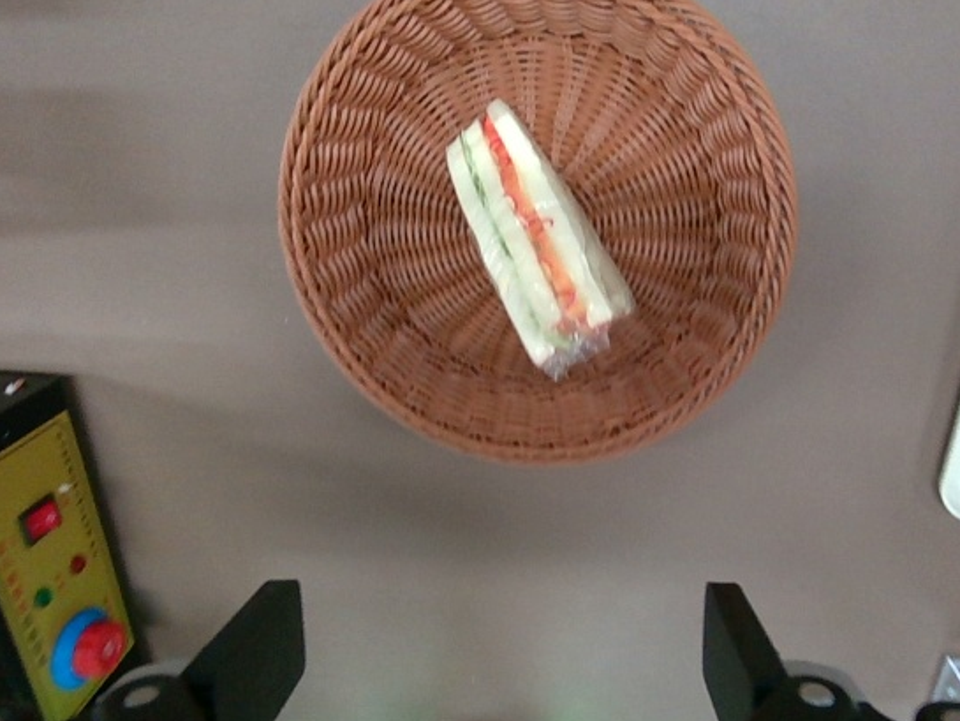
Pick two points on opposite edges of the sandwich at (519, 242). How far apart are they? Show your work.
Real size ≈ 5.7 cm
Opposite edges: (485, 263), (581, 206)
Size in pixels = sqrt((581 - 485)^2 + (263 - 206)^2) = 112 px
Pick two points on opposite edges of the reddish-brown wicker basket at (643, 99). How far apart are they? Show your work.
Real size ≈ 28.6 cm
Opposite edges: (280, 204), (795, 204)
Size in pixels = 795 - 280 = 515 px
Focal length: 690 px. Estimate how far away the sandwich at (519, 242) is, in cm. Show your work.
Depth = focal length * real size / size in pixels = 690 * 5.7 / 112 = 35.1 cm
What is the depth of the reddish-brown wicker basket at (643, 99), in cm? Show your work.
Depth = focal length * real size / size in pixels = 690 * 28.6 / 515 = 38.3 cm
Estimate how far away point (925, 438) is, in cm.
48.5
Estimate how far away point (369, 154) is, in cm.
41.0
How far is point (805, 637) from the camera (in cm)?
56.6
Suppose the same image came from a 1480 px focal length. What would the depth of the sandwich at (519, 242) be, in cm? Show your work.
Depth = focal length * real size / size in pixels = 1480 * 5.7 / 112 = 75.3 cm
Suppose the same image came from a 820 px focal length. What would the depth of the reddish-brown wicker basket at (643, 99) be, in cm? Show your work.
Depth = focal length * real size / size in pixels = 820 * 28.6 / 515 = 45.5 cm
